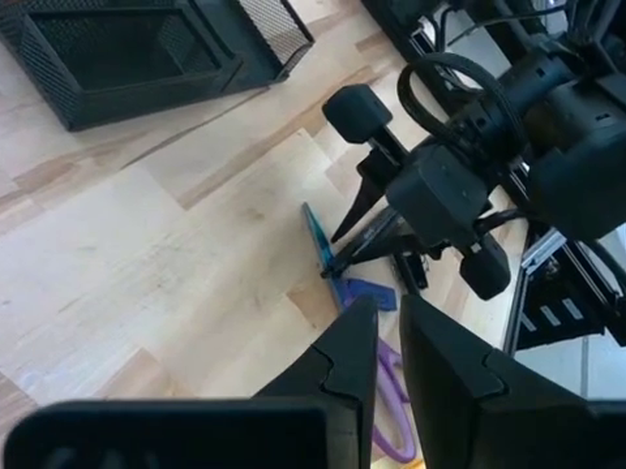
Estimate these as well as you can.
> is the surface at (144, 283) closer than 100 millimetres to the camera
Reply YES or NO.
NO
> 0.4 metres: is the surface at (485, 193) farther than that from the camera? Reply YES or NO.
NO
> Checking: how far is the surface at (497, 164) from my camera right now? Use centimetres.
The surface at (497, 164) sits about 27.3 centimetres away.
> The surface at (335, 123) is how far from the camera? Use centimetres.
Roughly 29.9 centimetres from the viewpoint.
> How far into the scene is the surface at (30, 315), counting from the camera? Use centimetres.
The surface at (30, 315) sits about 21.5 centimetres away.
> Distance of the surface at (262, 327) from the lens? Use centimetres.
Looks like 28.5 centimetres.
